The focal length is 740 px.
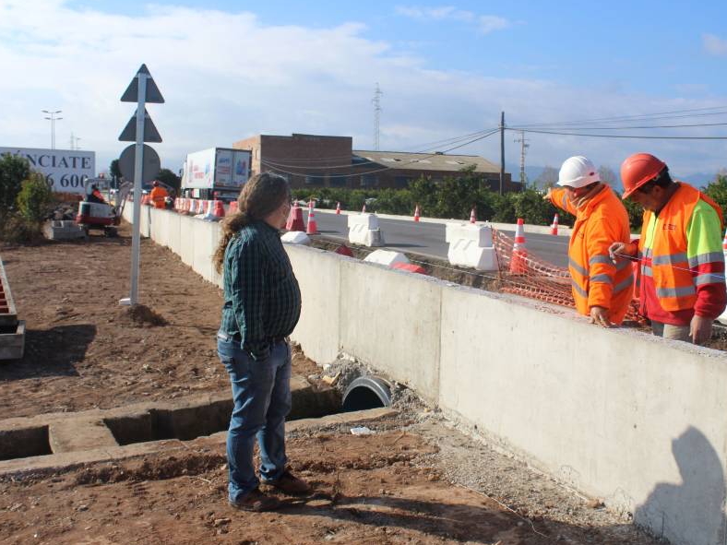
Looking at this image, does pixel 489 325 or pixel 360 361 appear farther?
pixel 360 361

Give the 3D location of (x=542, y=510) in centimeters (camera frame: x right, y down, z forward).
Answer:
(92, 123, 384)

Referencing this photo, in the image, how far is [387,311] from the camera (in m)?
6.30

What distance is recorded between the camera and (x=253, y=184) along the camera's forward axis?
149 inches

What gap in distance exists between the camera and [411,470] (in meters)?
4.45

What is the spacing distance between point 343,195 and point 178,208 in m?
22.5

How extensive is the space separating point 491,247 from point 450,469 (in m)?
8.60

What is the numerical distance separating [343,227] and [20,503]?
2487 cm

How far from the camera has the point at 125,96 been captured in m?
10.2

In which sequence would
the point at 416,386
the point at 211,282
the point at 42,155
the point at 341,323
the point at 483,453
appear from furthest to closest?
the point at 42,155
the point at 211,282
the point at 341,323
the point at 416,386
the point at 483,453

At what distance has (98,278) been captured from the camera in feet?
47.4

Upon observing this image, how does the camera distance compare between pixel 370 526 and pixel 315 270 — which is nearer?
pixel 370 526

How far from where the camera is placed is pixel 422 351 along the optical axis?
18.8 ft

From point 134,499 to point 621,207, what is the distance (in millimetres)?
3187

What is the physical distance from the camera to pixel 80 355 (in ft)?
26.7

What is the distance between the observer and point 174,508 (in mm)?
3917

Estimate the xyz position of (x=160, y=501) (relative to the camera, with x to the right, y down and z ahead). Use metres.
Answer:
(-1.10, 1.24, 4.03)

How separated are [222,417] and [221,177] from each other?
1462 inches

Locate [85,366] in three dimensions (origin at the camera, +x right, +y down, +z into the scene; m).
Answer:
(-2.88, 0.97, 7.69)

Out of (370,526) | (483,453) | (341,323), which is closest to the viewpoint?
(370,526)

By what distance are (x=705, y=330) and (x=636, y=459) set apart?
0.74m

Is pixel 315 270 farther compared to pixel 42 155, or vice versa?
pixel 42 155

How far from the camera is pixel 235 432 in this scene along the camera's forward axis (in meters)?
3.77
